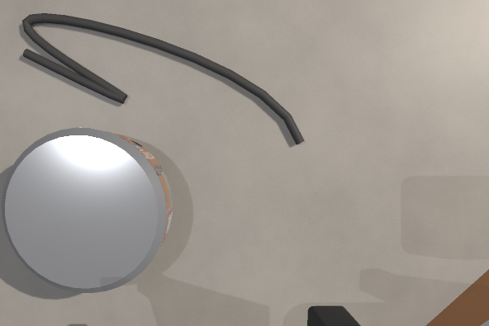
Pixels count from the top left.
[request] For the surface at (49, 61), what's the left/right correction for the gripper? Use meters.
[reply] Left by 0.067 meters
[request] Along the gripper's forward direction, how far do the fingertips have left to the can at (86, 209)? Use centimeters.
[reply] 7.8 centimeters
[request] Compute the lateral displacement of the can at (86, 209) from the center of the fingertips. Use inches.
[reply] Left by 1.5 inches
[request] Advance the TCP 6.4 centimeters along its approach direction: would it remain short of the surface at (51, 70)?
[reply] Yep
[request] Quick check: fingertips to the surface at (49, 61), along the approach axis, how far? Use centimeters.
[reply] 11.0 centimeters
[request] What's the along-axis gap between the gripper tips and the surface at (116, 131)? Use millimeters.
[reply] 113 millimeters
